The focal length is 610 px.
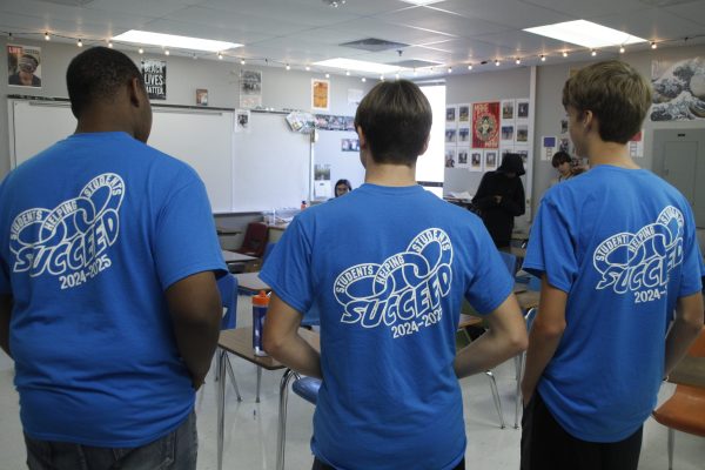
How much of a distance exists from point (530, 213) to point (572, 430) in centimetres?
629

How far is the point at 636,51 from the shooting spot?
20.5 feet

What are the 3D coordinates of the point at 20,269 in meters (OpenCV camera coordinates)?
(-0.67, 0.07, 1.23)

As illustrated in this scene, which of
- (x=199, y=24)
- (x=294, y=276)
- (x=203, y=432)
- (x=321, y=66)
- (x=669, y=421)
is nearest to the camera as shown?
(x=294, y=276)

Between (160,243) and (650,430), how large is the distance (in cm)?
314

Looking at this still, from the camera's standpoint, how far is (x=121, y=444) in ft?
3.90

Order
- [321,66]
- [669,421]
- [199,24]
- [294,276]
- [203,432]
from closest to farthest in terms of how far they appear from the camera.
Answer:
1. [294,276]
2. [669,421]
3. [203,432]
4. [199,24]
5. [321,66]

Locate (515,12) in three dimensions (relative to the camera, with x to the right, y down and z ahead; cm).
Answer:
(124, -170, 463)

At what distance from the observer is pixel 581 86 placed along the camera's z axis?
1.42 metres

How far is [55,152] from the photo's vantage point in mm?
1244

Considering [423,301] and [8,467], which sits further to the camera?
[8,467]

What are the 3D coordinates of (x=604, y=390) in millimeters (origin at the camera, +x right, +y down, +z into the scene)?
(580, 358, 1397)

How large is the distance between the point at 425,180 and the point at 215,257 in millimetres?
7882

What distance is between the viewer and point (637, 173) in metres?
1.41

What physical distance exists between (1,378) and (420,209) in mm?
3808

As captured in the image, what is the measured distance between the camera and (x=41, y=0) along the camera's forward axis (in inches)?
177

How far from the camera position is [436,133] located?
28.5ft

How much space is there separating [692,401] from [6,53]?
630 cm

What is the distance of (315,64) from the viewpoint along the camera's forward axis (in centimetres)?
749

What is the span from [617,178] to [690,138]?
5.44 metres

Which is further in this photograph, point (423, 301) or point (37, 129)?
point (37, 129)

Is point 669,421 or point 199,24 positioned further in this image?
point 199,24

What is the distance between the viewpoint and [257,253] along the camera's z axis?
7.43 metres
